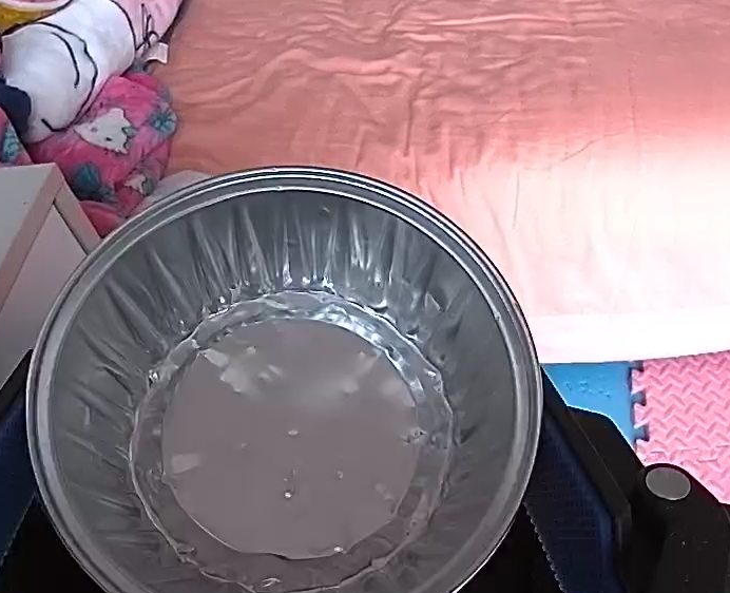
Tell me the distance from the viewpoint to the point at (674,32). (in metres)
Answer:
0.847 metres
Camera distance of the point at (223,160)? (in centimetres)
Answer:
81.0 centimetres
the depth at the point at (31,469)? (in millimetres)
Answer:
98 millimetres
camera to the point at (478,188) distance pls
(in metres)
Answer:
0.791 metres
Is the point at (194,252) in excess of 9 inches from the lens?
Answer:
No
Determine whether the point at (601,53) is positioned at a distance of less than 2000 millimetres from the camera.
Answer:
Yes
